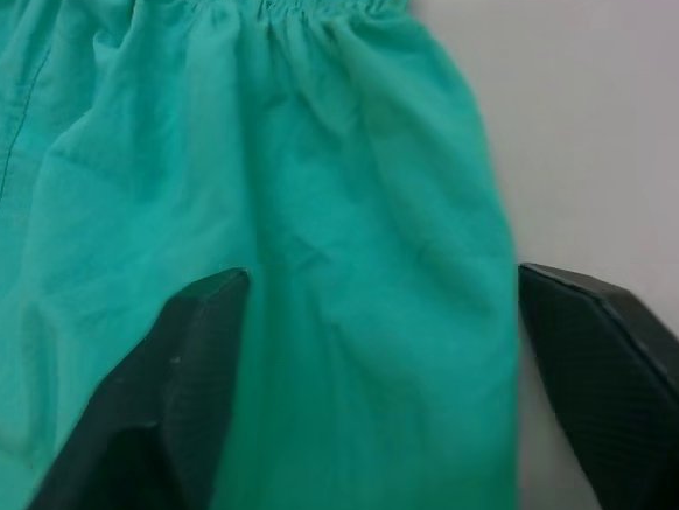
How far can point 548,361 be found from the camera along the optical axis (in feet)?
0.266

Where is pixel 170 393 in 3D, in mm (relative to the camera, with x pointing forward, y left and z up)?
(59, 22, -18)

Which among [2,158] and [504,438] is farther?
[2,158]

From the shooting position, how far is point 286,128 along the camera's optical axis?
11.3 centimetres

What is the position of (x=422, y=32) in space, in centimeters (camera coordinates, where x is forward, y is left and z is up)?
(10.2, -1.9, 5.0)

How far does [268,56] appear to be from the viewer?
11.6 cm

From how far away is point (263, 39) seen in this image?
0.380ft

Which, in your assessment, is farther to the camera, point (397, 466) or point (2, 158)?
point (2, 158)

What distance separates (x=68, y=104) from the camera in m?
0.137

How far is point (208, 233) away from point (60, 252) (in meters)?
0.043

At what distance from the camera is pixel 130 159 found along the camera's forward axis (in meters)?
0.124

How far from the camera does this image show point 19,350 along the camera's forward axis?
0.370 ft

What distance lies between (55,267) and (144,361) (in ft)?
0.227

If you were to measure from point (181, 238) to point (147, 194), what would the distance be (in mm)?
21

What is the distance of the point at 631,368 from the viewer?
6.5cm

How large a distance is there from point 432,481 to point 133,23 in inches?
5.57

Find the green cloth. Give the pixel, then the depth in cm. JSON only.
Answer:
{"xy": [344, 257], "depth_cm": 10.2}
